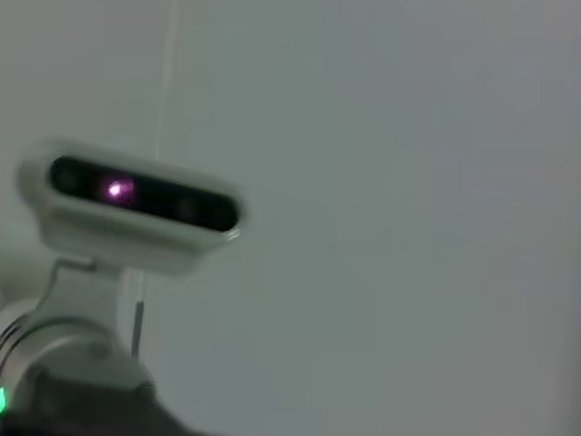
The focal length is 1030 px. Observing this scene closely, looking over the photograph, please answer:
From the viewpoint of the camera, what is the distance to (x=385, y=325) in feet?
2.637

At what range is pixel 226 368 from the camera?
2.542 feet

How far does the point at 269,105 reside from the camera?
0.774 metres

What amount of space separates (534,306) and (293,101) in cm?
25.3

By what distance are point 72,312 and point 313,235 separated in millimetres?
341

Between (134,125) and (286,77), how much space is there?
0.392ft

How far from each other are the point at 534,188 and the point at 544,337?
0.388ft

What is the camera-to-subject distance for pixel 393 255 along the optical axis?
80.2 centimetres

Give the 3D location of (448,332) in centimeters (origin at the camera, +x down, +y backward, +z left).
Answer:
(9.0, -81.6, -12.3)

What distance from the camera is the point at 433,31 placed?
2.634 ft

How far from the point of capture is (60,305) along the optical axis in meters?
0.466

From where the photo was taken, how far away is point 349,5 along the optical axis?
78.7 cm

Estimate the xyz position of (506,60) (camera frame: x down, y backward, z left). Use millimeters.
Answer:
(-120, -818, -165)

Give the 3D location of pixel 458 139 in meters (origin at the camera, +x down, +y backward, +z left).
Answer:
(-0.060, -0.811, -0.129)

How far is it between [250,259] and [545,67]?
274 mm

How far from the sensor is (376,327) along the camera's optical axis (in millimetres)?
802

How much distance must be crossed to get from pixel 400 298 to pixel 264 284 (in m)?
0.109

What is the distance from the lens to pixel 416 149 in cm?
80.3
